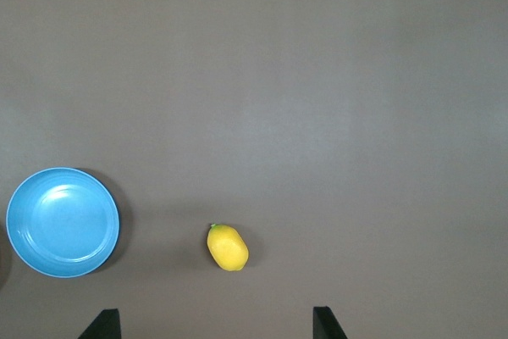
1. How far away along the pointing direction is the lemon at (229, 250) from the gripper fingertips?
15.0 inches.
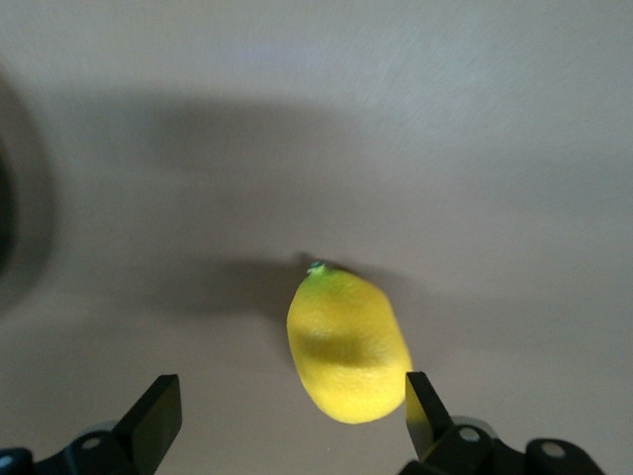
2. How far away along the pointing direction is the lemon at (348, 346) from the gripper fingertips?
0.5 inches.
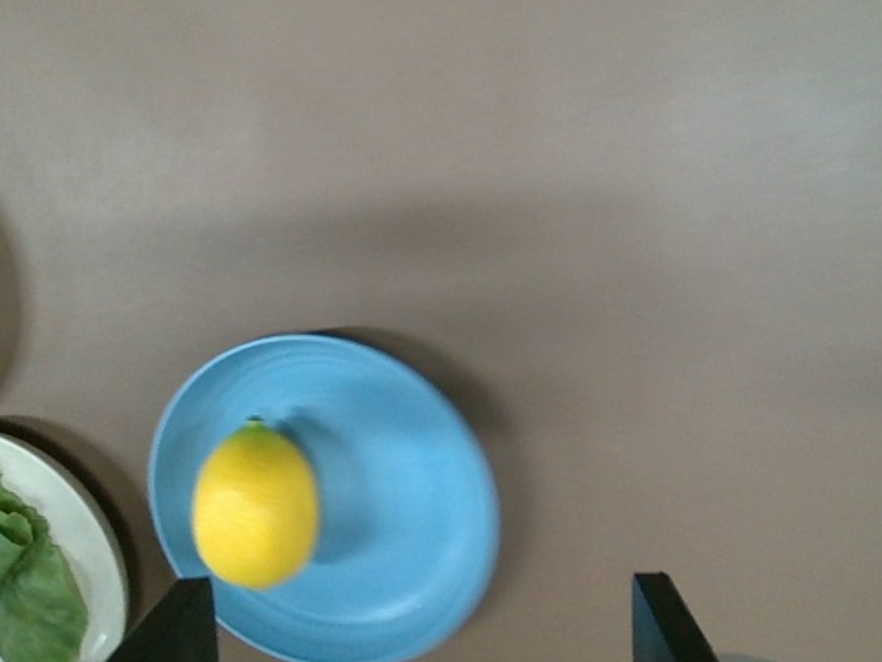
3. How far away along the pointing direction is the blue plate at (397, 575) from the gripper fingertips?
8.9 inches.
